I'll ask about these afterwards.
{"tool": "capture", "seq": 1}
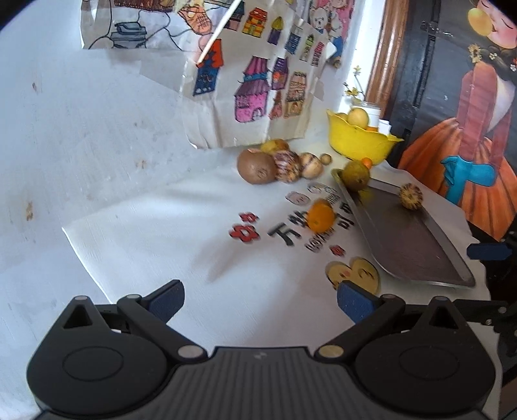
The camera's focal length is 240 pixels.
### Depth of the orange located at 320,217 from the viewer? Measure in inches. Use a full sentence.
Relative to the camera, the orange located at 320,217 sits at a depth of 10.6 in.

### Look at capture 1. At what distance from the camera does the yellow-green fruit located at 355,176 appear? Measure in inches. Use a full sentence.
The yellow-green fruit located at 355,176 appears at a camera distance of 15.0 in.

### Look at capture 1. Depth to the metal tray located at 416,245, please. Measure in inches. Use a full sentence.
Along the camera's viewing axis, the metal tray located at 416,245 is 12.1 in out.

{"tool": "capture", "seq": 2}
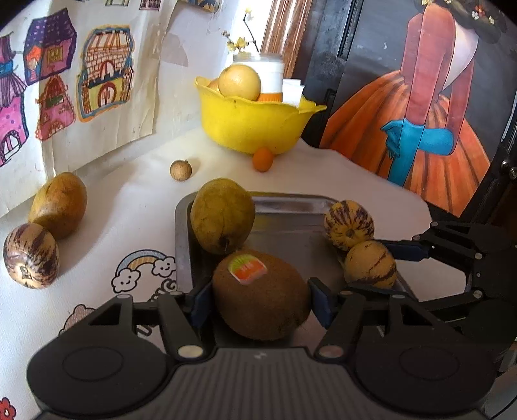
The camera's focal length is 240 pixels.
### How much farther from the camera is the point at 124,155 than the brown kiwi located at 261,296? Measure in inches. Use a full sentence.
The additional distance from the camera to the point at 124,155, beyond the brown kiwi located at 261,296, is 6.0 in.

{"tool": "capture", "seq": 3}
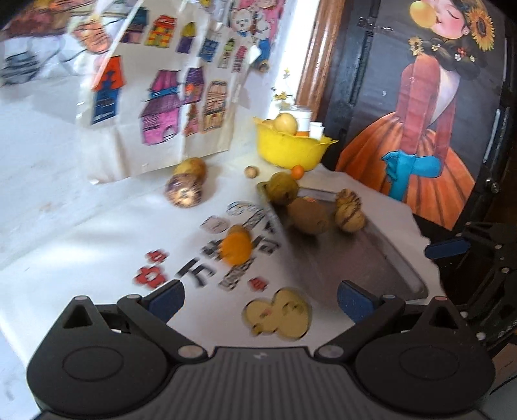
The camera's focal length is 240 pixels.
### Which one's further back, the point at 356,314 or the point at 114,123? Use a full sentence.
Comparing how far the point at 356,314 and the point at 114,123 are from the camera, the farther is the point at 114,123.

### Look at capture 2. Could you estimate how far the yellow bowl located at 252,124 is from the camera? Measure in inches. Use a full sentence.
The yellow bowl located at 252,124 appears at a camera distance of 12.1 in.

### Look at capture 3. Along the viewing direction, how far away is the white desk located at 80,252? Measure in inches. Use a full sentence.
From the lens, the white desk located at 80,252 is about 7.8 in away.

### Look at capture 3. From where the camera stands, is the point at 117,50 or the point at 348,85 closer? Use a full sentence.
Measured from the camera, the closer of the point at 117,50 and the point at 348,85 is the point at 117,50.

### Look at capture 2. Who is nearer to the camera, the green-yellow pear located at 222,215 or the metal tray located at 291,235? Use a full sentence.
In the depth comparison of the green-yellow pear located at 222,215 and the metal tray located at 291,235, the closer one is the green-yellow pear.

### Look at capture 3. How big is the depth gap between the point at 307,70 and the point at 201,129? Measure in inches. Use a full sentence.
The depth of the point at 307,70 exceeds that of the point at 201,129 by 7.1 in.

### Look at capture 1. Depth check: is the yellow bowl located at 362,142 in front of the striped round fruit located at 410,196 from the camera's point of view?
No.

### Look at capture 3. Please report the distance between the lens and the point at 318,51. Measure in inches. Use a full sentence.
Along the camera's viewing axis, the point at 318,51 is 21.3 in out.

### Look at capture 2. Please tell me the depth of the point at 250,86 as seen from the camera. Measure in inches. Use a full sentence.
The distance from the camera to the point at 250,86 is 10.5 in.

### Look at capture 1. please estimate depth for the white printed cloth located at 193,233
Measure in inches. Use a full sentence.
The white printed cloth located at 193,233 sits 9.3 in from the camera.

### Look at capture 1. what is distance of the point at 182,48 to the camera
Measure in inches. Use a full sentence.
The estimated depth of the point at 182,48 from the camera is 8.3 in.

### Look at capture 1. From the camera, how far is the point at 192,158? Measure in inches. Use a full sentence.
The distance from the camera to the point at 192,158 comes out to 12.7 in.

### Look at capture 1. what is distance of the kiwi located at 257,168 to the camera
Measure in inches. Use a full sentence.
The estimated depth of the kiwi located at 257,168 from the camera is 12.7 in.

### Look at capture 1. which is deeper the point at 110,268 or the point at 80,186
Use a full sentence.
From the camera's viewpoint, the farther of the point at 110,268 and the point at 80,186 is the point at 80,186.

